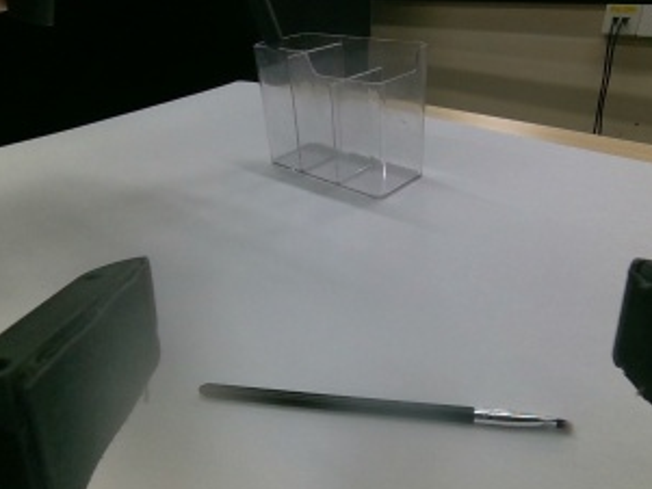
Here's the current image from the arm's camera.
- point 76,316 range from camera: 6.6 cm
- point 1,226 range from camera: 36.1 cm
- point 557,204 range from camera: 32.1 cm
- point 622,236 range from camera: 28.0 cm
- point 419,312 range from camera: 23.9 cm
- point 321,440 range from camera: 18.2 cm
